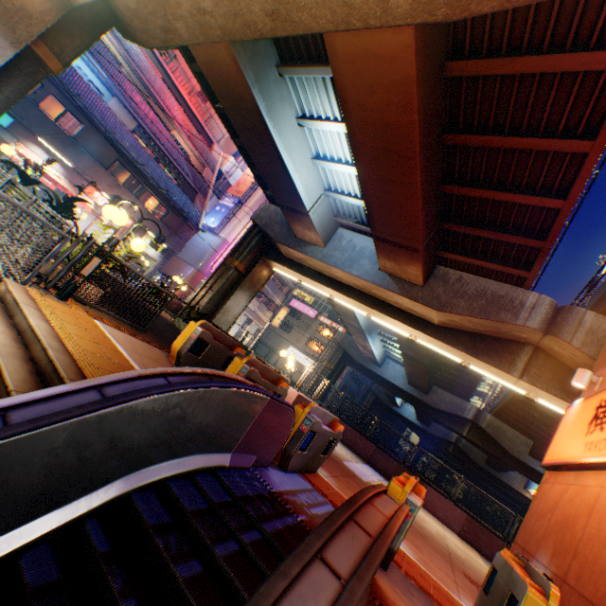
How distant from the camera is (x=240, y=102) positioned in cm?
1023

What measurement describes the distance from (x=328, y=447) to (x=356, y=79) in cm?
836

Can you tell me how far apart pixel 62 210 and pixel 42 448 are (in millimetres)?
9208

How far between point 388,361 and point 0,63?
33.9 meters

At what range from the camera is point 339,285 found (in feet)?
53.2

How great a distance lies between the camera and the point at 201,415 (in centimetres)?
308

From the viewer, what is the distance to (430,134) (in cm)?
778

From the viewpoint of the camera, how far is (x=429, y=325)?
13594mm

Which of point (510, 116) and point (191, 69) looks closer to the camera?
point (510, 116)

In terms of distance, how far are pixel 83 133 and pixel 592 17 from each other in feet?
86.6

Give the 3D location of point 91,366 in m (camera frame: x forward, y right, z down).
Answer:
(3.88, -2.71, 0.82)

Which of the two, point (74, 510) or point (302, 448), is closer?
point (74, 510)

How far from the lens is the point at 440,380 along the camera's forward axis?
29.6 meters

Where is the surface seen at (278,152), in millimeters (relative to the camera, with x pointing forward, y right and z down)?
(11328, -903, -5611)

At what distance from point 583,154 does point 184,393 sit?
9.96 metres

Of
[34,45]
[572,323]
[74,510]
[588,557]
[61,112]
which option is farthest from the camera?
[61,112]

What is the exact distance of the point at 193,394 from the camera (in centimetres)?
287

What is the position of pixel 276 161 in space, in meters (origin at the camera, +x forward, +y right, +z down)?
(11.93, -1.06, -5.57)

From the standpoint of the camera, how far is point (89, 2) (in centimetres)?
816

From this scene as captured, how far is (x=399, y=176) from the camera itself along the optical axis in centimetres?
869

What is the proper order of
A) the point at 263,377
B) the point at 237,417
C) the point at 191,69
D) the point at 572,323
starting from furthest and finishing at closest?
the point at 191,69 > the point at 572,323 > the point at 263,377 > the point at 237,417

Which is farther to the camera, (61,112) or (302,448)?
(61,112)

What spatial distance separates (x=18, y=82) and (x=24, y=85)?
0.13 metres
